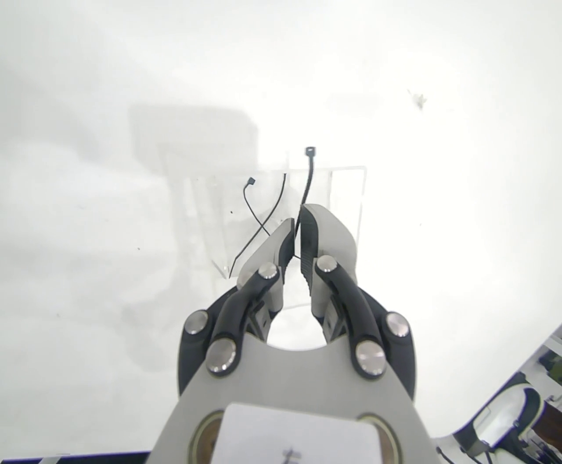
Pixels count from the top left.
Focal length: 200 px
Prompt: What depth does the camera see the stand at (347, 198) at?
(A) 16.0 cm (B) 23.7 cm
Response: (A) 16.0 cm

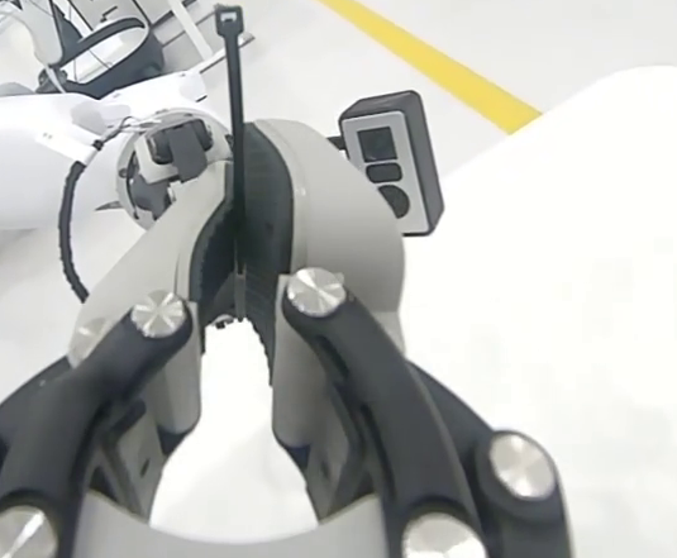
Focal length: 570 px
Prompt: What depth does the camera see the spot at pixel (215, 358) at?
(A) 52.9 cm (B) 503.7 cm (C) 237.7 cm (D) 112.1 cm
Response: (A) 52.9 cm

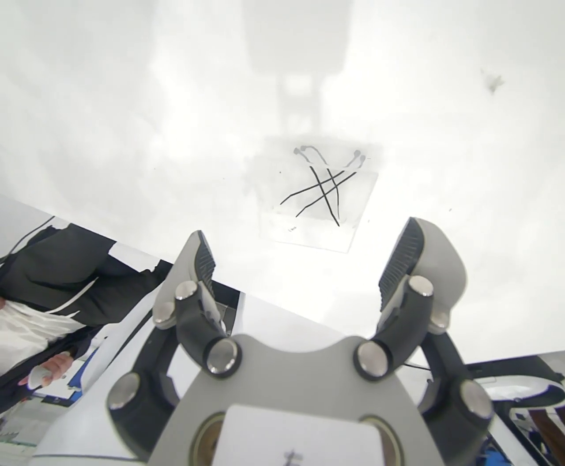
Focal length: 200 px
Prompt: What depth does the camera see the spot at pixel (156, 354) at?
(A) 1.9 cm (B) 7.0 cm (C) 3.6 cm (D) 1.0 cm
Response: (B) 7.0 cm

